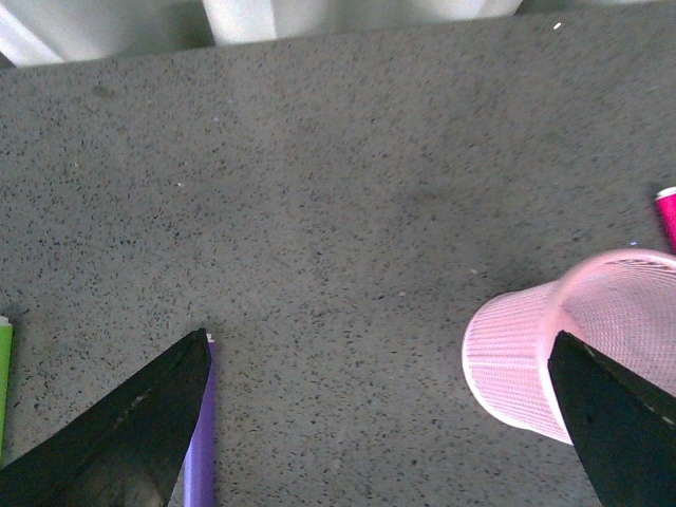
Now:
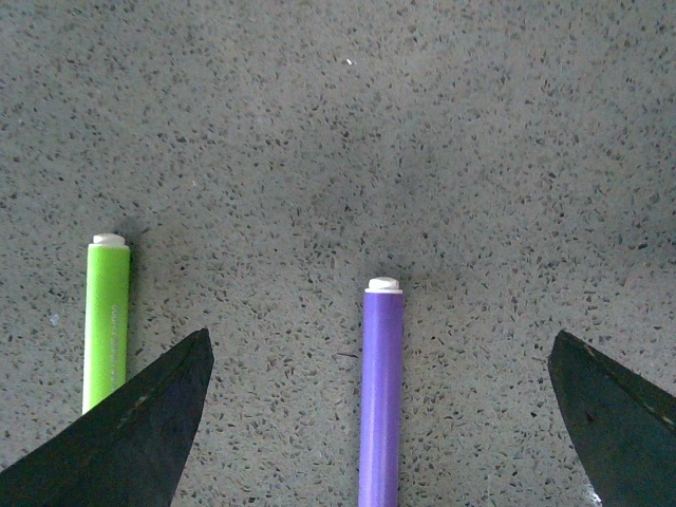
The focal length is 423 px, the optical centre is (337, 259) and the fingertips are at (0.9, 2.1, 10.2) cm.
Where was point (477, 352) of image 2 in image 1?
[272, 380]
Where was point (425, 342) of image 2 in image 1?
[234, 376]
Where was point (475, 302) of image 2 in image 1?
[269, 345]
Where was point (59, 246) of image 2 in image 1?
out of view
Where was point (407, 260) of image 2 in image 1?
[220, 318]
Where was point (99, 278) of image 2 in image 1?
out of view
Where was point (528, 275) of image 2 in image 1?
[305, 323]
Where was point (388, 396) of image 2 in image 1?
[203, 418]
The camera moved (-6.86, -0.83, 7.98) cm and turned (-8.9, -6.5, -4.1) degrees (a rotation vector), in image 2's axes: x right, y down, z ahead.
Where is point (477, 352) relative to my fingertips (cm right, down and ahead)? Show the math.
Match in image 1: (272, 380)
Lens distortion: small
Corrected for the turn = (272, 380) rotated by (8.9, 6.5, 4.1) degrees = (316, 307)
Parallax in x = 316 - 477 = -161 px
Pixels from centre = 316 - 337 = -21 px
Depth = (focal length * move right - pixels from centre * move ahead) / parallax = (423 * (-6.86) - (-21) * 7.98) / (-161) = (-2901.78 - (-167.58)) / (-161) = -2734.2 / (-161) = 17.0 cm
Right of the camera = (x - centre x) * depth / focal length = (477 - 337) * 17.0 / 423 = 5.6 cm
Down from the camera = (y - centre y) * depth / focal length = (352 - 259) * 17.0 / 423 = 3.7 cm
From the fingertips = (right, down, depth) - fingertips = (5.6, 3.7, 17.0) - (0.9, 2.1, 10.2) = (4.7, 1.6, 6.8) cm
Would closing now pinch that exact spot? no
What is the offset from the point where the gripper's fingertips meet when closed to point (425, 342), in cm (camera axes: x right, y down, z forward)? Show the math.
Match in image 1: (234, 376)
Lens distortion: small
Corrected for the turn = (234, 376) rotated by (8.9, 6.5, 4.1) degrees = (281, 300)
Parallax in x = 281 - 425 = -144 px
Pixels from centre = 281 - 337 = -56 px
Depth = (focal length * move right - pixels from centre * move ahead) / parallax = (423 * (-6.86) - (-56) * 7.98) / (-144) = (-2901.78 - (-446.88)) / (-144) = -2454.9 / (-144) = 17.0 cm
Right of the camera = (x - centre x) * depth / focal length = (425 - 337) * 17.0 / 423 = 3.5 cm
Down from the camera = (y - centre y) * depth / focal length = (342 - 259) * 17.0 / 423 = 3.3 cm
From the fingertips = (right, down, depth) - fingertips = (3.5, 3.3, 17.0) - (0.9, 2.1, 10.2) = (2.6, 1.2, 6.8) cm
Would closing now pinch that exact spot? no
